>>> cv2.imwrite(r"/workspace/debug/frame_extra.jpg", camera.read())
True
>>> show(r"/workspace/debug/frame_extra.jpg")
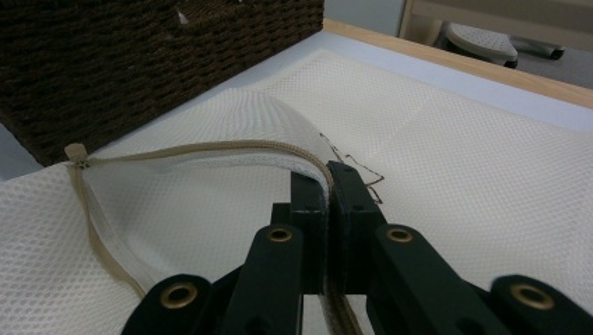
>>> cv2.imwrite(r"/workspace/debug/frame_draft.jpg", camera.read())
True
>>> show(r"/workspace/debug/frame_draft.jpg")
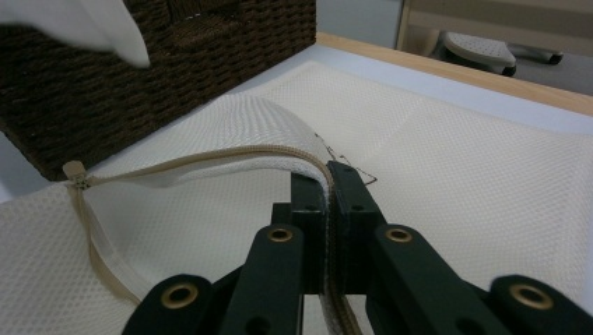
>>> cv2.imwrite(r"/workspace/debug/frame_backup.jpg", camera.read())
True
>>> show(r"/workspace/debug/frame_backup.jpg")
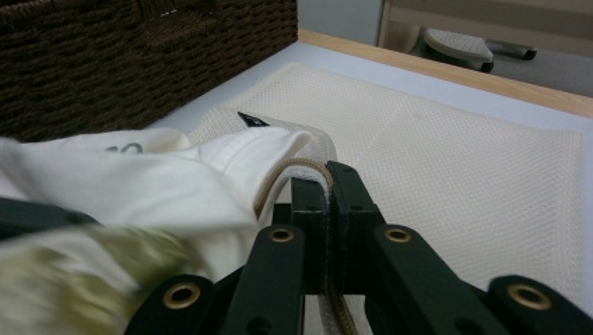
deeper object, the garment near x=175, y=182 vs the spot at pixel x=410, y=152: spot at pixel x=410, y=152
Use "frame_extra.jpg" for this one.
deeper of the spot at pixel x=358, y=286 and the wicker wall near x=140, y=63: wicker wall near x=140, y=63
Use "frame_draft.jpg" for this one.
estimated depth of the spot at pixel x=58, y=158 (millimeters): 246
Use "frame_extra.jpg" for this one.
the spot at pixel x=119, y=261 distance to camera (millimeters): 180
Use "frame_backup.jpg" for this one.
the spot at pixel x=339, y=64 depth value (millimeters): 379
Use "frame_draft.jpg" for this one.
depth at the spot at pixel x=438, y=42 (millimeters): 1689
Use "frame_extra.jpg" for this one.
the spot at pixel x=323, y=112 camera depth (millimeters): 287
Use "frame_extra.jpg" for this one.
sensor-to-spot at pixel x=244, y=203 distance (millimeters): 211
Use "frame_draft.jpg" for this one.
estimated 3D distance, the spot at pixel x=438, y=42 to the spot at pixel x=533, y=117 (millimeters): 1644
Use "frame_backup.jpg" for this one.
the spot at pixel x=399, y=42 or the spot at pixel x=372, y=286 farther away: spot at pixel x=399, y=42
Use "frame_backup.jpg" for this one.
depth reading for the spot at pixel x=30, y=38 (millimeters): 201
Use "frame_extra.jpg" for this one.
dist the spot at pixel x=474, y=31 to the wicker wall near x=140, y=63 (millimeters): 1799
